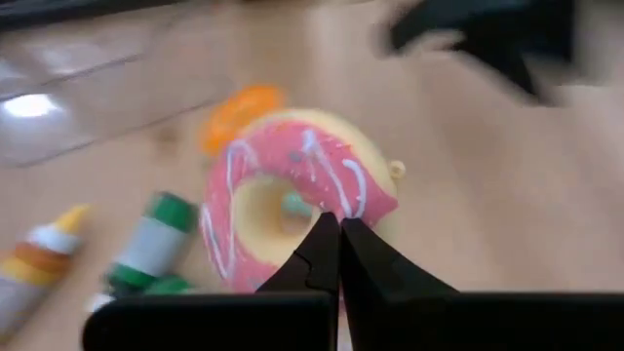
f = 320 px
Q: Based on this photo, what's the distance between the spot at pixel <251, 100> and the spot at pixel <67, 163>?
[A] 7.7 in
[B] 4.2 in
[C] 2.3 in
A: A
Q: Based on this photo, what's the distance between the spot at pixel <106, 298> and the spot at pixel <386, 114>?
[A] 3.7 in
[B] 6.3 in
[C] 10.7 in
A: C
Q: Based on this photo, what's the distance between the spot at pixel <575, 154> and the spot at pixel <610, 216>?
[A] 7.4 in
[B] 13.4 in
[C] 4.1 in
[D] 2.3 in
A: D
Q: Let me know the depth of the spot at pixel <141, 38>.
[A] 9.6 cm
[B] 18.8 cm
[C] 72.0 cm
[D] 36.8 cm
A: D
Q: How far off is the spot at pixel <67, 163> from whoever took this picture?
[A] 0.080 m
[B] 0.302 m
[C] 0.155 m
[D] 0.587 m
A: B
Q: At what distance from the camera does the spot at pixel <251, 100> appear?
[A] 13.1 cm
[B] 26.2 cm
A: B
